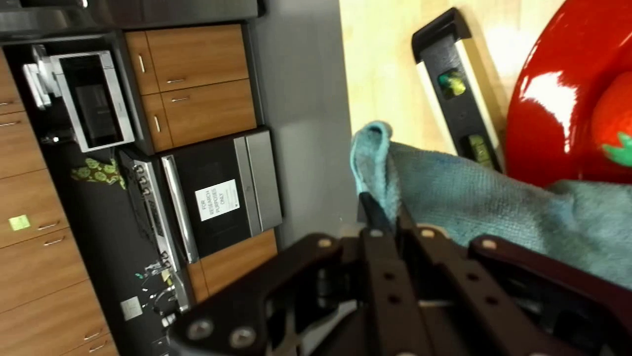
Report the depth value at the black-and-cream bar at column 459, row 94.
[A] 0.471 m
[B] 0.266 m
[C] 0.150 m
B
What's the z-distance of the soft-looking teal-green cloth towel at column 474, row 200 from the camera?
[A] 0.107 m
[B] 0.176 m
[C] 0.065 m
B
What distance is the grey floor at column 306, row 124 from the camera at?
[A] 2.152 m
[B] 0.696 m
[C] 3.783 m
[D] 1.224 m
A
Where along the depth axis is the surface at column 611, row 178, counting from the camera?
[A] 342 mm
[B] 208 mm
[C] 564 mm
B
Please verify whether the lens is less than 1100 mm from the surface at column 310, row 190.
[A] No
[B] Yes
A
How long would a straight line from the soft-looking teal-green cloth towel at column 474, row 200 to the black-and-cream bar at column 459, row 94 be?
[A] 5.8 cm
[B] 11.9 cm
B
